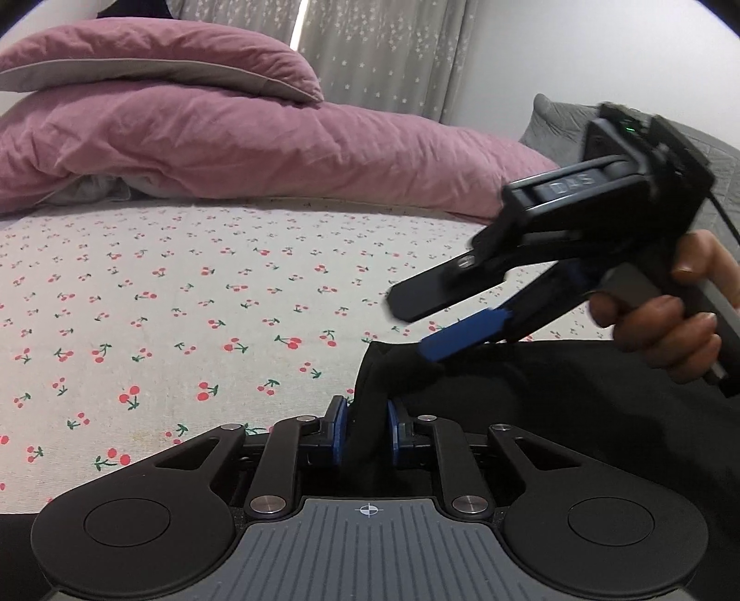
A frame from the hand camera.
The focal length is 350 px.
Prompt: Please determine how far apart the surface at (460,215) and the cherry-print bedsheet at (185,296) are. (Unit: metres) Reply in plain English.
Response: Somewhere around 0.59 m.

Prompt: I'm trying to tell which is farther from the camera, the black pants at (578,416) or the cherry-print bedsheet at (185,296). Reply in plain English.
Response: Farther: the cherry-print bedsheet

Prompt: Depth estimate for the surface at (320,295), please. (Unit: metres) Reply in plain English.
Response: 0.28 m or so.

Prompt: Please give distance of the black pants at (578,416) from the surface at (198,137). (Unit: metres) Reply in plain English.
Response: Roughly 0.51 m.

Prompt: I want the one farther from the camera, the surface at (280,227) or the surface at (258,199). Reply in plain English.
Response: I think the surface at (258,199).

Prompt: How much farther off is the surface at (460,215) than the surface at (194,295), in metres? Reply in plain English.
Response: The gap is 0.45 m.

